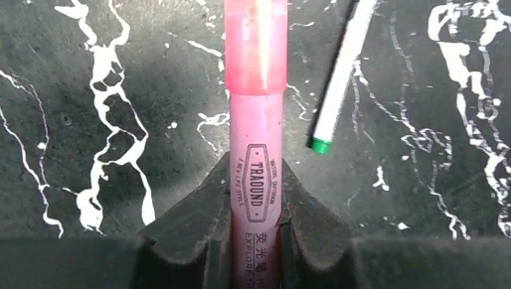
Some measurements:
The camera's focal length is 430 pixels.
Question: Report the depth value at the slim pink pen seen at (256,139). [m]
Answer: 0.086 meters

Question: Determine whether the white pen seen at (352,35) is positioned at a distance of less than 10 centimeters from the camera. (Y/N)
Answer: N

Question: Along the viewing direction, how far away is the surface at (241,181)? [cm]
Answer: 9.0 centimeters

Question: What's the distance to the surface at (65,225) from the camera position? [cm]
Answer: 21.2 centimeters

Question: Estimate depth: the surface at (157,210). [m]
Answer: 0.222 meters

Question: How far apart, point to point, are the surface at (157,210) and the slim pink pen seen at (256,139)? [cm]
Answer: 14.9 centimeters

